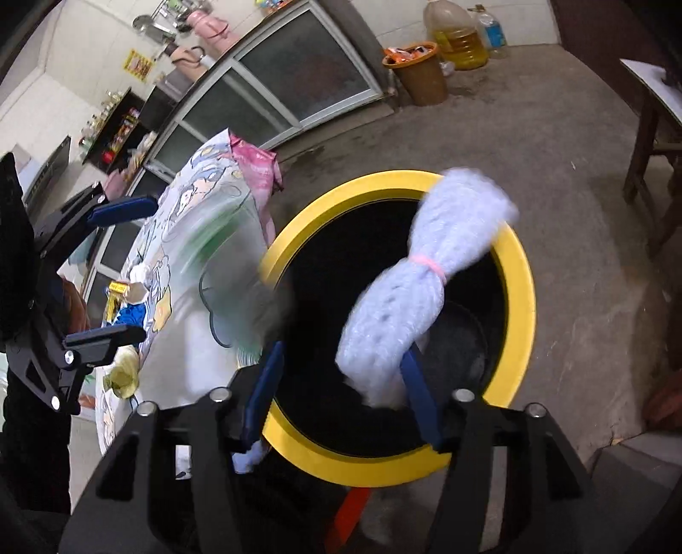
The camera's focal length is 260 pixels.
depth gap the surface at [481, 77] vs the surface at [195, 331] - 62.5 cm
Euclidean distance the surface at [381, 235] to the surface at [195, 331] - 23.4 cm
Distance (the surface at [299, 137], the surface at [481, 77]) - 105.0 cm
